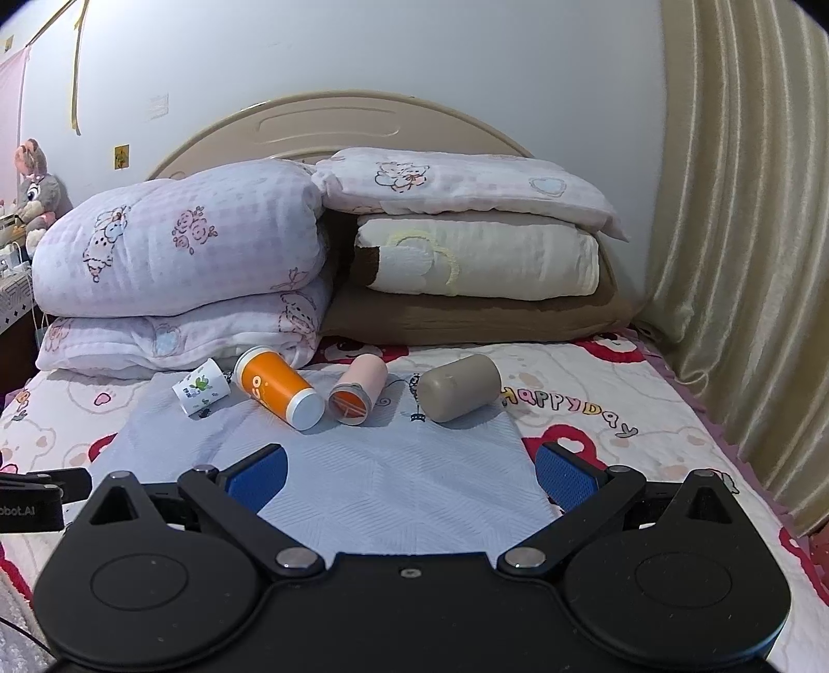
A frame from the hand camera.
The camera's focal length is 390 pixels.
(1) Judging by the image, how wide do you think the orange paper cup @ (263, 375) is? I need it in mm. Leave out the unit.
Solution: 68
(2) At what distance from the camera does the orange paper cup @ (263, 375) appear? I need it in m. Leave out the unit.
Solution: 0.521
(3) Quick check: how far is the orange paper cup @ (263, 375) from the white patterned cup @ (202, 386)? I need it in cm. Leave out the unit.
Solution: 10.7
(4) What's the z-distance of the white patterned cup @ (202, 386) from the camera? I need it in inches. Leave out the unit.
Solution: 20.6
